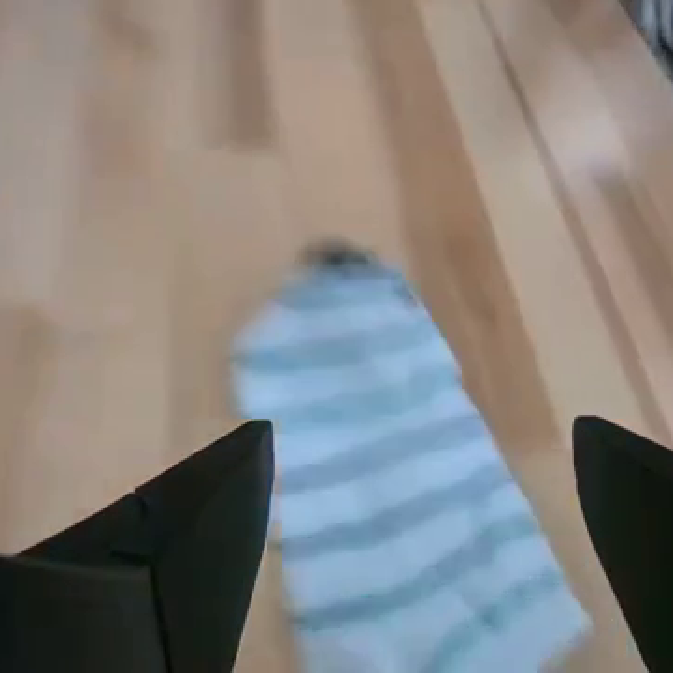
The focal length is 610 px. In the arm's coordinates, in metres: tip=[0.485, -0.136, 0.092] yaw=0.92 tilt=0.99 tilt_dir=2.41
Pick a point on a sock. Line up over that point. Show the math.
Sock: at (382, 488)
Going straight down, the gripper lands at: (373, 585)
Offset right in the picture ~ 0.003 m
Offset up in the picture ~ 0.030 m
Picture right, in the arm's axes = (cos(yaw), sin(yaw)) = (cos(0.92), sin(0.92)) = (0.606, 0.796)
Picture up, in the arm's axes = (-sin(yaw), cos(yaw)) = (-0.796, 0.606)
Move = offset right * picture right + offset up * picture up = 0.003 * (0.606, 0.796) + 0.030 * (-0.796, 0.606) = (-0.022, 0.021) m
Goal = tip + move = (0.485, -0.136) + (-0.022, 0.021) = (0.463, -0.115) m
Distance to move = sqrt((-0.022)**2 + 0.021**2) = 0.030 m
Already lined up (within 0.02 m)? 0.030 >= 0.02, so no
